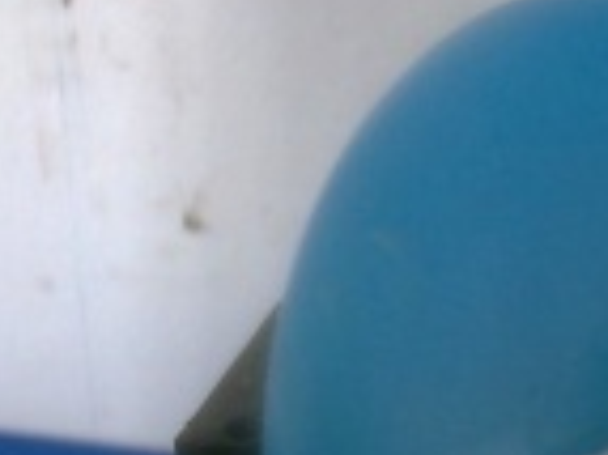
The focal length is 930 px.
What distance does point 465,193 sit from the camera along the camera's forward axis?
82mm

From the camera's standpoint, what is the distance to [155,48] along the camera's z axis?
30.6 centimetres

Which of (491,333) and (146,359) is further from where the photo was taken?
(146,359)

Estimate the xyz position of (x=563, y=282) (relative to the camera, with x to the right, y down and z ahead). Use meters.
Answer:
(0.022, 0.005, 0.075)

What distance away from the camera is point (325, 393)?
0.09 m

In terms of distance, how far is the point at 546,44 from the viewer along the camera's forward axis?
0.09 m

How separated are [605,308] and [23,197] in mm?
282

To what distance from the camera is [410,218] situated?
0.277 ft

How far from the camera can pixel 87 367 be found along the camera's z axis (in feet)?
1.12

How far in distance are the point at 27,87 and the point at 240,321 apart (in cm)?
9.7

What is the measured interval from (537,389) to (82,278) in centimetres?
27.5

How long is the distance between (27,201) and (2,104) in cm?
3.1

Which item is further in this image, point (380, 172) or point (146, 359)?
point (146, 359)

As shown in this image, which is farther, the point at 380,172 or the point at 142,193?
the point at 142,193

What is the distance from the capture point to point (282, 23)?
0.29 m

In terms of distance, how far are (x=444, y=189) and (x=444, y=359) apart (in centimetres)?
1.6

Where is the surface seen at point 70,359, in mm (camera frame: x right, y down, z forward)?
(-78, 47, 344)

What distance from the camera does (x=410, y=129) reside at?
8.9cm

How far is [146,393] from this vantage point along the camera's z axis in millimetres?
339

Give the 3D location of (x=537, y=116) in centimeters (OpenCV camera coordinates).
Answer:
(2.1, -1.0, 8.2)

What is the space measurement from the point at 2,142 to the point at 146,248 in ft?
0.18
